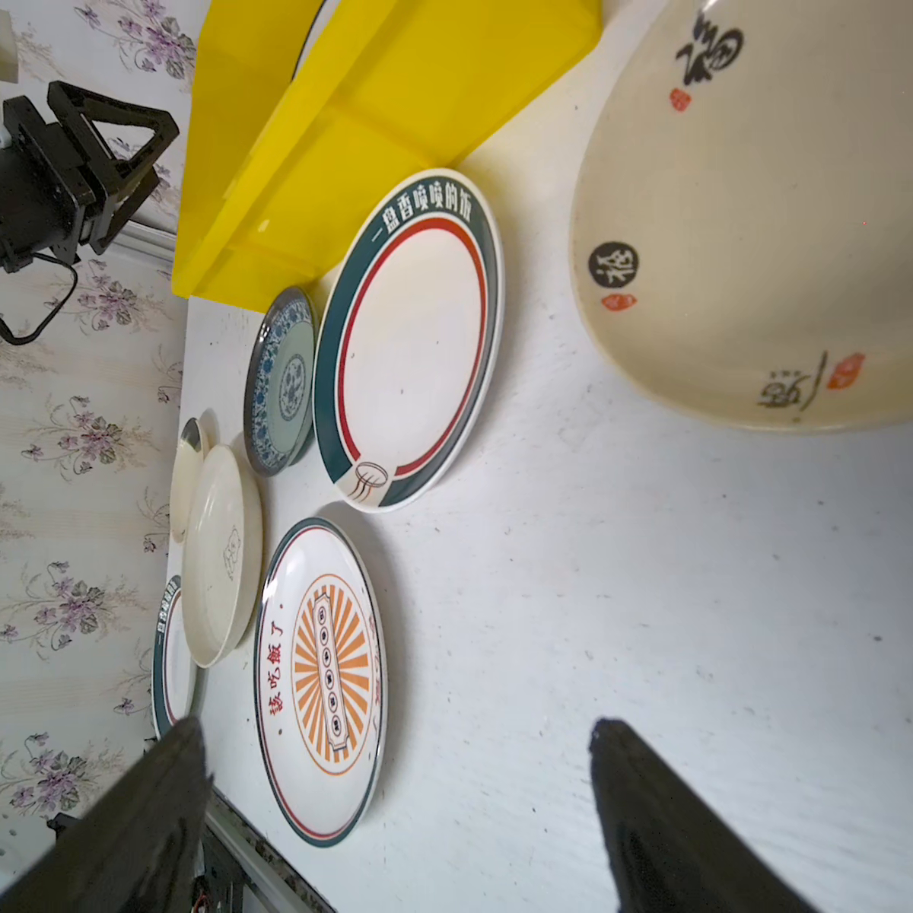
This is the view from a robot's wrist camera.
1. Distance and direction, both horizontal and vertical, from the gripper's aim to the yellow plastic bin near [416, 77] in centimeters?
1.4 centimetres right, then 12.5 centimetres up
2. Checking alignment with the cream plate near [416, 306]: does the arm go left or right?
right
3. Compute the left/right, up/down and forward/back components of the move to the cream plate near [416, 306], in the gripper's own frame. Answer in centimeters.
1.7 centimetres right, then 2.5 centimetres up, then 23.9 centimetres forward
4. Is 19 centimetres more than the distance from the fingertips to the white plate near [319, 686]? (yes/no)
no
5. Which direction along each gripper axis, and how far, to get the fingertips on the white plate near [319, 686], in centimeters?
4.6 centimetres left, then 19.6 centimetres down, then 17.8 centimetres forward
